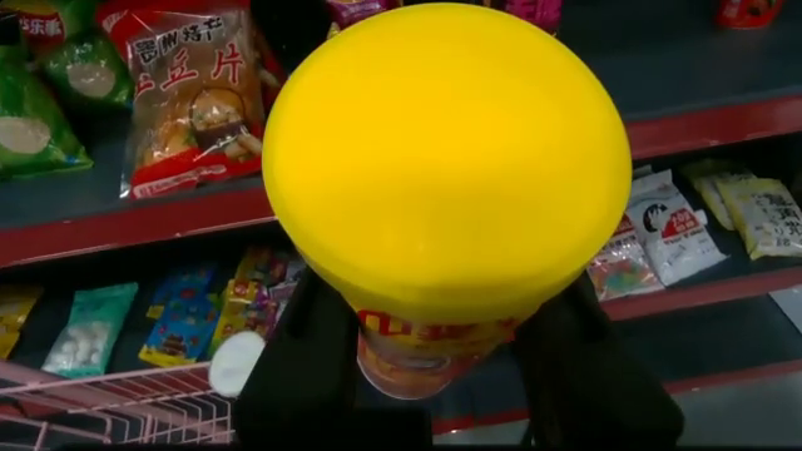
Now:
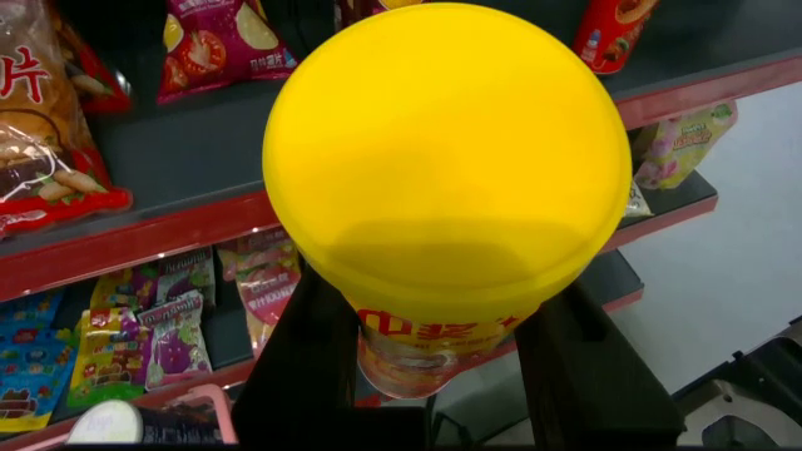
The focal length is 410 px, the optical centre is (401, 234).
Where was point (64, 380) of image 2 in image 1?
[209, 333]
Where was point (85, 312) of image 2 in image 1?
[231, 281]
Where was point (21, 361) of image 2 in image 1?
[182, 312]
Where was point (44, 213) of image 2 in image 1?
[225, 168]
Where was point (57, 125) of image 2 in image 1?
[244, 102]
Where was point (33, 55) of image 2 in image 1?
[236, 49]
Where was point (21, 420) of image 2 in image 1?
[176, 358]
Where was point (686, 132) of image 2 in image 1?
out of view
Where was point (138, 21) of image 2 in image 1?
[307, 34]
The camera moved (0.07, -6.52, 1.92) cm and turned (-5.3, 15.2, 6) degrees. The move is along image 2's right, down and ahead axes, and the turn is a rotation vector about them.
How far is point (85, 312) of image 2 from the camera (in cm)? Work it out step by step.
Same point in image 1: (231, 281)
Lens distortion: small
Without the rotation = (231, 281) rotated by (5.3, -15.2, -6) degrees = (92, 274)
Parallax in y = 274 − 312 = -38 px
Pixels from centre = 274 − 234 = 40 px
Depth = (focal length × move down − pixels from centre × move ahead) ÷ parallax = (410 × (-6.52) − 40 × 1.92) ÷ (-38) = (-2673.2 − 76.8) ÷ (-38) = -2750 ÷ (-38) = 72.4 cm
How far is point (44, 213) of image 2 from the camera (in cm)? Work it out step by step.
Same point in image 1: (225, 168)
Lens distortion: small
Without the rotation = (225, 168) rotated by (5.3, -15.2, -6) degrees = (60, 142)
Parallax in y = 142 − 213 = -71 px
Pixels from centre = 142 − 234 = -92 px
Depth = (focal length × move down − pixels from centre × move ahead) ÷ parallax = (410 × (-6.52) − (-92) × 1.92) ÷ (-71) = (-2673.2 − (-176.64)) ÷ (-71) = -2496.56 ÷ (-71) = 35.2 cm
